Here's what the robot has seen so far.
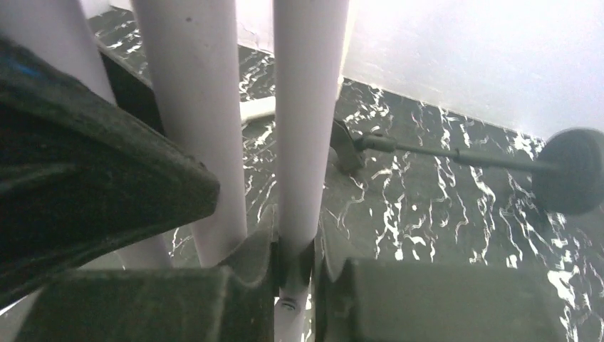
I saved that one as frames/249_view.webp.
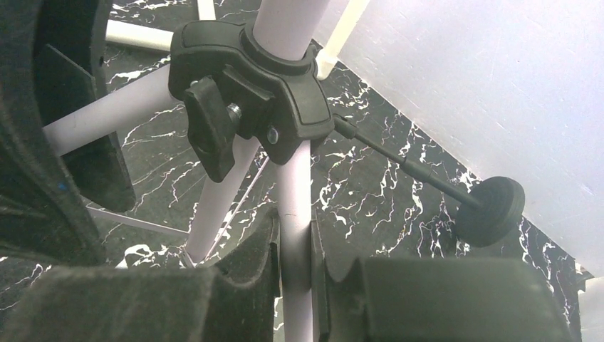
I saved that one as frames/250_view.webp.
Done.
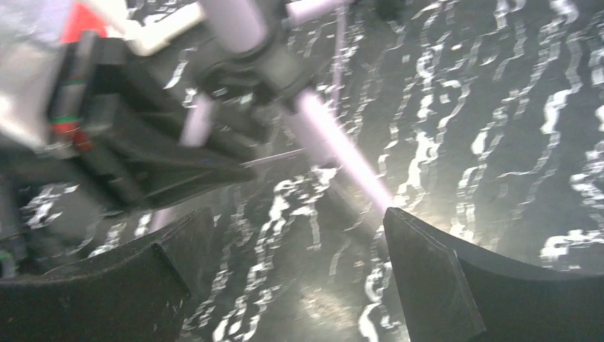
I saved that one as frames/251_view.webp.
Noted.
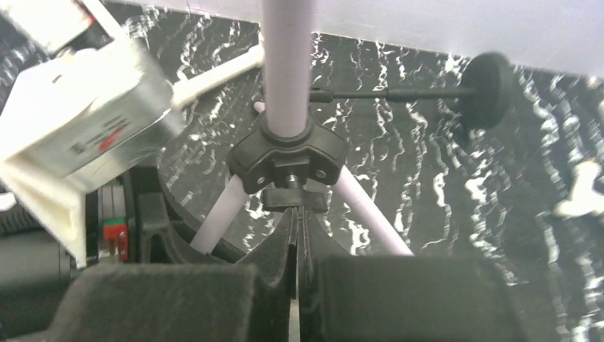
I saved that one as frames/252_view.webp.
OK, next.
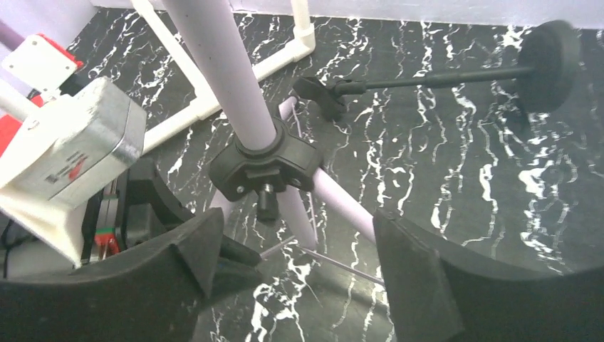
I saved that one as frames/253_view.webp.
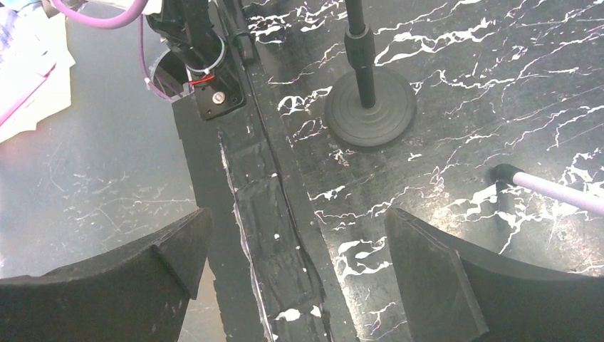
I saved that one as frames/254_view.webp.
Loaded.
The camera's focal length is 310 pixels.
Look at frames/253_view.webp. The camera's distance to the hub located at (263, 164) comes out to 15.7 centimetres.
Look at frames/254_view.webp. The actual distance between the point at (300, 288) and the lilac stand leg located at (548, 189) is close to 26.3 centimetres.
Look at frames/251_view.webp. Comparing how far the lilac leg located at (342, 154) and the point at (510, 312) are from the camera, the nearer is the point at (510, 312).
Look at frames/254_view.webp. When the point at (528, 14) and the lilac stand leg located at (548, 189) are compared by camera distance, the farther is the point at (528, 14).
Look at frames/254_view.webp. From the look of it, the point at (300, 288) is 35.7 centimetres from the camera.
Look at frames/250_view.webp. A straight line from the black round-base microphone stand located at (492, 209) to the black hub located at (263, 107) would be 41.8 centimetres long.
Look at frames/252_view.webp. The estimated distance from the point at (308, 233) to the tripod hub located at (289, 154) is 5.3 centimetres.
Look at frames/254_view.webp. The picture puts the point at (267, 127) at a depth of 41.6 centimetres.
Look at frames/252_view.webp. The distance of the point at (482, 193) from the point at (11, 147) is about 47.8 centimetres.
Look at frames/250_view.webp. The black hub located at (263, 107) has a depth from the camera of 10.3 centimetres.
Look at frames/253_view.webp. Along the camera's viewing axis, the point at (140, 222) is 14.9 centimetres out.
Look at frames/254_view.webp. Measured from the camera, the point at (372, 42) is 25.4 centimetres away.
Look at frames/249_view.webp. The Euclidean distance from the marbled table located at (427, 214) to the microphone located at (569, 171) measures 17.6 centimetres.
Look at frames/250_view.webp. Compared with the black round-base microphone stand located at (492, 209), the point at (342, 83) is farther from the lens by 15.6 centimetres.
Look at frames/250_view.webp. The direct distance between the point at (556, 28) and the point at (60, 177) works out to 57.8 centimetres.
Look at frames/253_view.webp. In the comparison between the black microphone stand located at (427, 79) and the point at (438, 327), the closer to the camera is the point at (438, 327).
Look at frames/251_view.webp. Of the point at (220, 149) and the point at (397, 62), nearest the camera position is the point at (220, 149).
